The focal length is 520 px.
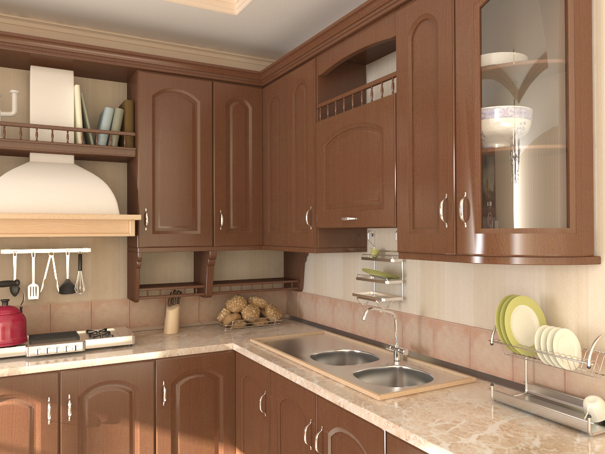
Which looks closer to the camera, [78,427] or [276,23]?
[78,427]

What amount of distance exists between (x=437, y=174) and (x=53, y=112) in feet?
6.37

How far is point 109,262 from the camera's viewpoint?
2916mm

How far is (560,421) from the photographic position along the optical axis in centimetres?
149

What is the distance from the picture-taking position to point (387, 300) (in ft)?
7.69

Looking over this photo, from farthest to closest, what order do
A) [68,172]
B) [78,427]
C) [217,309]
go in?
[217,309] > [68,172] > [78,427]

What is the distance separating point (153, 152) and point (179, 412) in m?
1.31

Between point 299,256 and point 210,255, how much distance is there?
61 centimetres

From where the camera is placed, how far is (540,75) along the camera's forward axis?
62.2 inches

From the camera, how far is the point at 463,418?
156 centimetres

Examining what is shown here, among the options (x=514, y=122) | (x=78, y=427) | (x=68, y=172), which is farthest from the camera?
(x=68, y=172)

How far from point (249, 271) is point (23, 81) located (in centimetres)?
164

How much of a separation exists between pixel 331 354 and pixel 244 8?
1.74m

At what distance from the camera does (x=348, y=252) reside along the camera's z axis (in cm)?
281

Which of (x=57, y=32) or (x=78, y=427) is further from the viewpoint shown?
(x=57, y=32)

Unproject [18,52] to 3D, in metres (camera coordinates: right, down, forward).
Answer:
(-1.33, -0.82, 2.46)

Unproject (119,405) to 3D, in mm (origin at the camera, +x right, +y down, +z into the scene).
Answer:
(-825, 804, 2365)

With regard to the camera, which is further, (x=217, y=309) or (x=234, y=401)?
(x=217, y=309)

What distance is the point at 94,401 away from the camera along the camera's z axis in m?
2.32

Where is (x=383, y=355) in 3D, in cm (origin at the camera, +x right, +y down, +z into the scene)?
(36, 57, 233)

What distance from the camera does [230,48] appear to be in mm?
3152

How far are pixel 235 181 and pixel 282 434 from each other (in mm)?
1400

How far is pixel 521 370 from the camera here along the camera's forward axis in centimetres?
184
